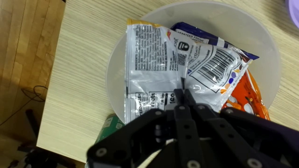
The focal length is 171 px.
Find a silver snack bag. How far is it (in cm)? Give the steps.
Pixel: (152, 80)
Edges: (125, 71), (240, 78)
Span in the image = sqrt((240 - 125)^2 + (78 - 71)^2) = 115 px
Physical span ≈ 11.2 cm
Depth = focal length * physical span / span in the image = 171 * 11.2 / 115 = 16.7 cm
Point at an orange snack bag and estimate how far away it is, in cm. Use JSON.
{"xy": [248, 95], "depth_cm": 19.8}
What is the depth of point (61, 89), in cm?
32.4
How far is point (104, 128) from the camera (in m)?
0.31
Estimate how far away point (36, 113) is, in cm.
136.7
